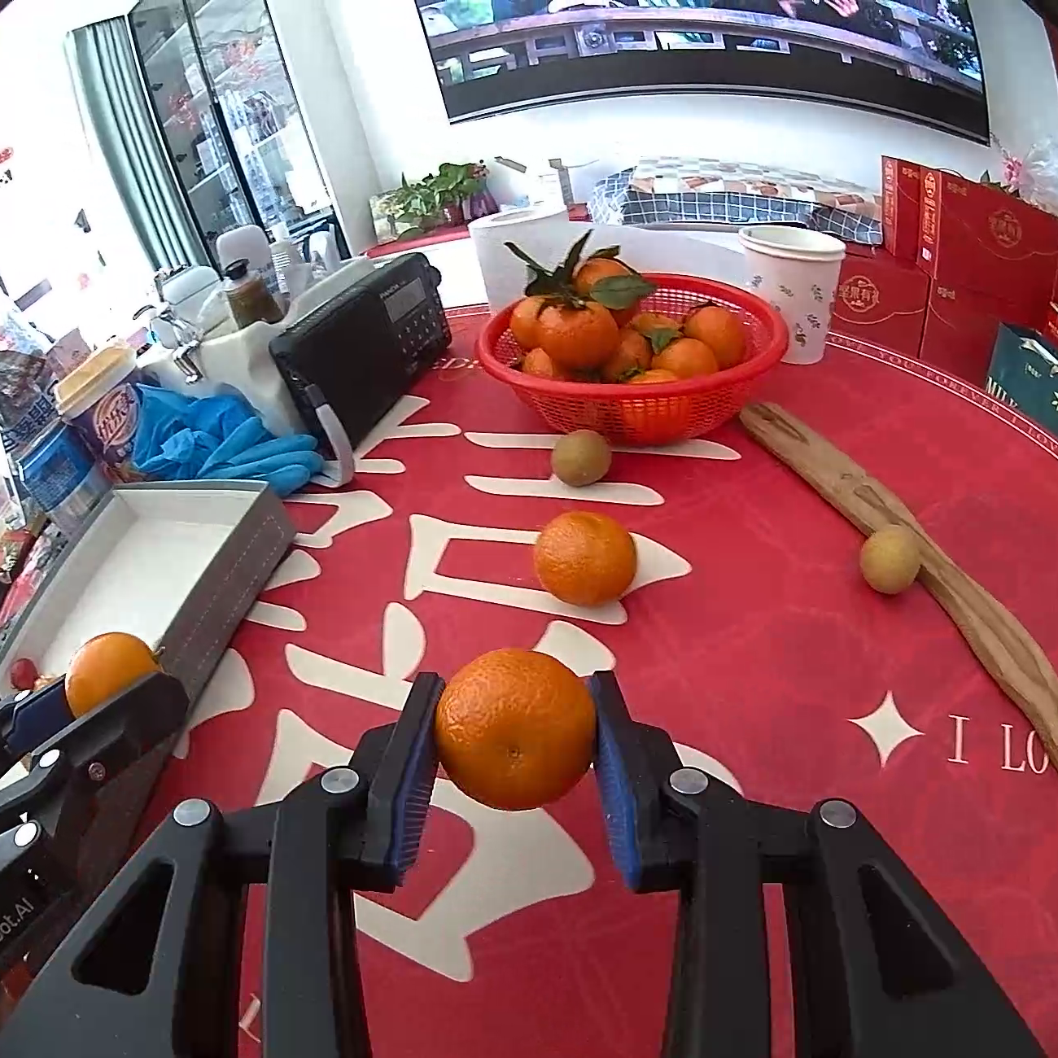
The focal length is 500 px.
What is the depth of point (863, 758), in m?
0.124
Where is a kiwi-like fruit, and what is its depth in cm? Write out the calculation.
Position in the image: (580, 456)
Opposite edges: (551, 464), (612, 452)
Size in the image = √((612 − 551)² + (464 − 452)²) = 62 px
Real size ≈ 2.9 cm
Distance = focal length × real size ÷ size in the image = 500 × 2.9 ÷ 62 = 23.4 cm
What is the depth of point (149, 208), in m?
1.444
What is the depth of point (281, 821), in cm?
6.5
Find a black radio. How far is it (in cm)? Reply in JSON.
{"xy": [365, 343], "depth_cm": 29.3}
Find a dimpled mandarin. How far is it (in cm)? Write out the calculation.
Position in the image: (515, 727)
Opposite edges: (435, 729), (596, 729)
Size in the image = 596 − 435 = 161 px
Real size ≈ 3.3 cm
Distance = focal length × real size ÷ size in the image = 500 × 3.3 ÷ 161 = 10.2 cm
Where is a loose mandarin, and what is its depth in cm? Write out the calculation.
Position in the image: (584, 556)
Opposite edges: (533, 559), (638, 559)
Size in the image = 638 − 533 = 105 px
Real size ≈ 3.7 cm
Distance = focal length × real size ÷ size in the image = 500 × 3.7 ÷ 105 = 17.6 cm
